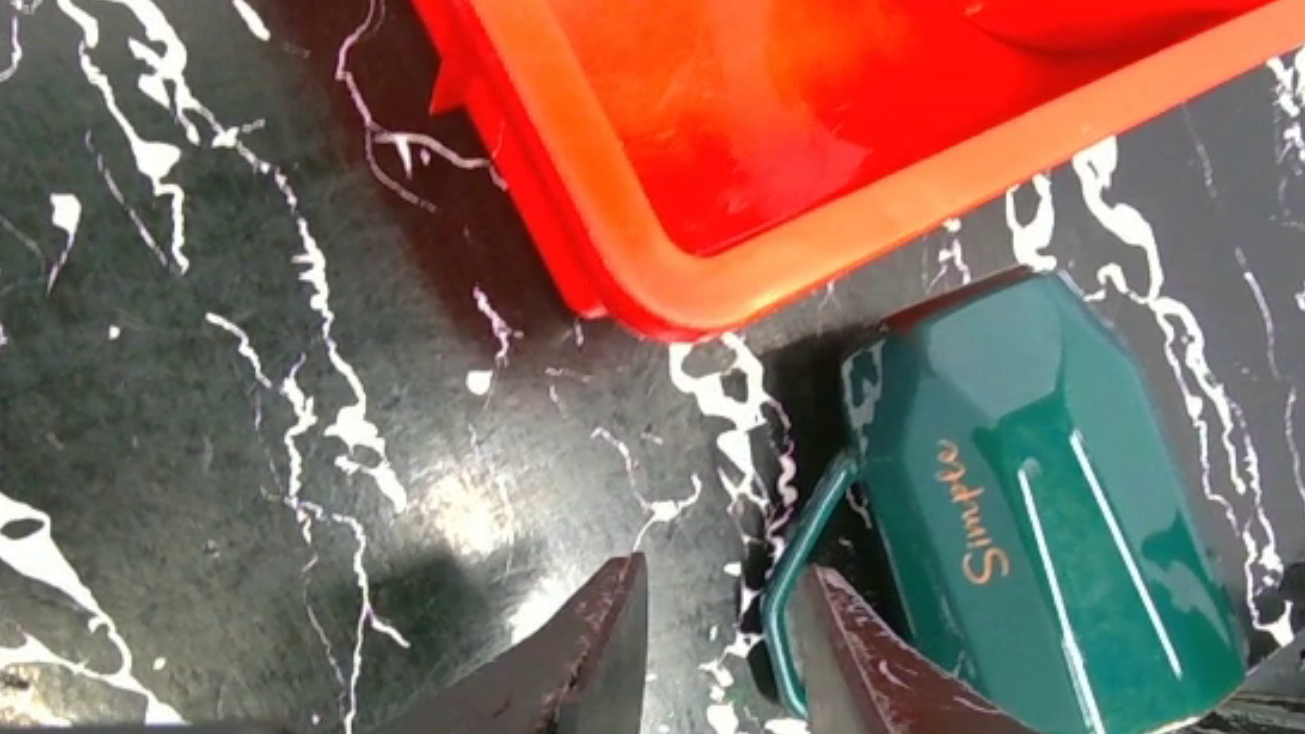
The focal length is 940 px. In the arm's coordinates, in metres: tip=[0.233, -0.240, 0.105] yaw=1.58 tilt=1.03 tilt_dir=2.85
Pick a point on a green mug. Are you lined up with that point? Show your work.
Green mug: at (1007, 455)
Going straight down, the gripper lands at: (562, 578)
Gap right in the picture ~ 0.083 m
Gap up in the picture ~ 0.029 m
Picture right, in the arm's axes = (cos(yaw), sin(yaw)) = (cos(1.58), sin(1.58)) = (-0.009, 1.000)
Picture up, in the arm's axes = (-sin(yaw), cos(yaw)) = (-1.000, -0.009)
Move = gap right * picture right + gap up * picture up = 0.083 * (-0.009, 1.000) + 0.029 * (-1.000, -0.009) = (-0.030, 0.083) m
New position = tip + move = (0.233, -0.240) + (-0.030, 0.083) = (0.203, -0.157) m
Length of the move = sqrt((-0.030)**2 + 0.083**2) = 0.088 m
Lined up (within 0.02 m)? 0.088 >= 0.02, so no
